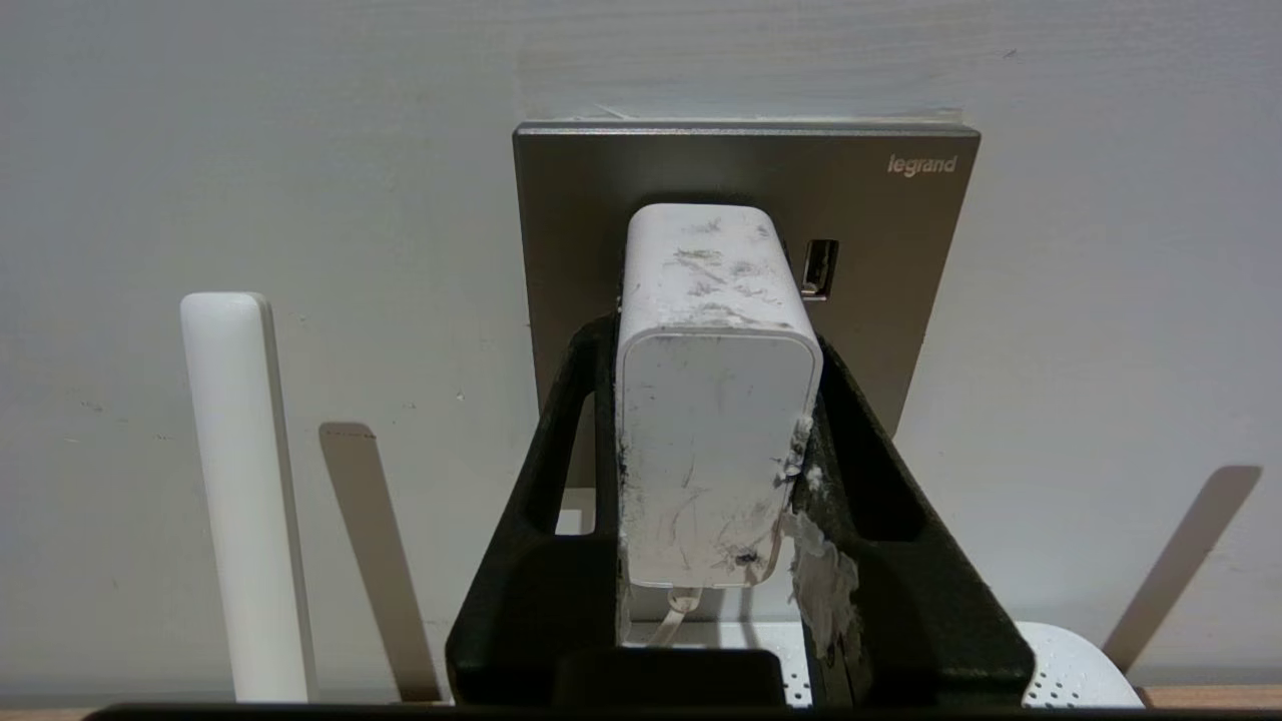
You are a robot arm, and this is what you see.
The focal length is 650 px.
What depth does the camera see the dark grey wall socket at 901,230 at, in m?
It's roughly 0.135 metres from the lens.
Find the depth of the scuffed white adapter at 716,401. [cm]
10.1 centimetres.
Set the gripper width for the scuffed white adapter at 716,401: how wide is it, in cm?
About 3.1 centimetres.
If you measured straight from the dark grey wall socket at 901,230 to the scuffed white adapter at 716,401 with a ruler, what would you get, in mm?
I get 64 millimetres.
